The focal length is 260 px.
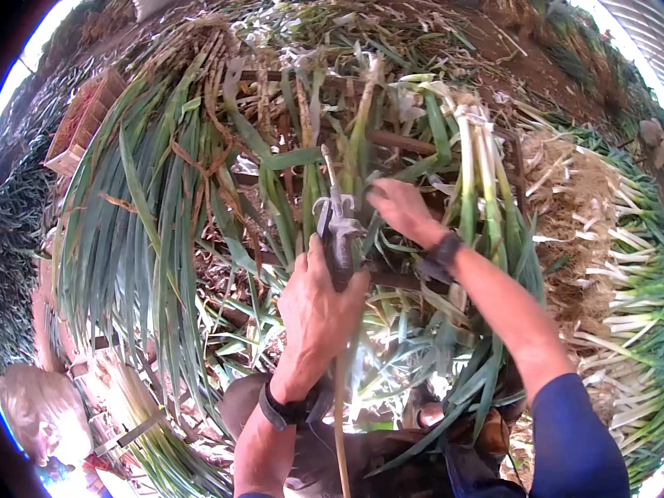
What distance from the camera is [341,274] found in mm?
313

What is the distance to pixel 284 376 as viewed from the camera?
0.26m

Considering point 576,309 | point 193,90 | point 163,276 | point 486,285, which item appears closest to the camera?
point 486,285

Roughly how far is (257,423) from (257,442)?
0.093 feet

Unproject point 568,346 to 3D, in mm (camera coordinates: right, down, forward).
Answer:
(802, 338, 540)

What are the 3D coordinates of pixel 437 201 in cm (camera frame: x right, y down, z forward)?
(41.8, -19.4, 94.8)

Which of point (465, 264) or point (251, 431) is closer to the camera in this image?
point (251, 431)

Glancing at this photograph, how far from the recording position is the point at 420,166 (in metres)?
0.59

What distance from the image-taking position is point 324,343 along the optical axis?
0.26m

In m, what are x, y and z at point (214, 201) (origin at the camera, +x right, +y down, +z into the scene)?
(-0.253, -0.100, 0.498)

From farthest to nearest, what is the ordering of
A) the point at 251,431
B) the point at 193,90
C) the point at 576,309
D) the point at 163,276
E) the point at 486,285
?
1. the point at 576,309
2. the point at 193,90
3. the point at 163,276
4. the point at 486,285
5. the point at 251,431

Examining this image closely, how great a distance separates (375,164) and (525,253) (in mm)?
567

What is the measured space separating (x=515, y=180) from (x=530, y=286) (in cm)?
30.9

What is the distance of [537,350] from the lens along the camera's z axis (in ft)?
0.70

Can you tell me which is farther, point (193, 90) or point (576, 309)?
point (576, 309)

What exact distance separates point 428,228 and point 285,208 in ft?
0.97

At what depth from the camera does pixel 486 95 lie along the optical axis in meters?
1.06

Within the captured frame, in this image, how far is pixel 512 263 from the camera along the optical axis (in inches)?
19.85

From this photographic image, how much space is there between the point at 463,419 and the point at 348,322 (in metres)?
0.41

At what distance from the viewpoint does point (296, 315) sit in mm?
277

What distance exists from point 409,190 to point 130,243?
54.6 centimetres

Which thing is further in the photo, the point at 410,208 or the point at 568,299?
the point at 568,299

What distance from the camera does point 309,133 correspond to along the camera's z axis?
539 mm
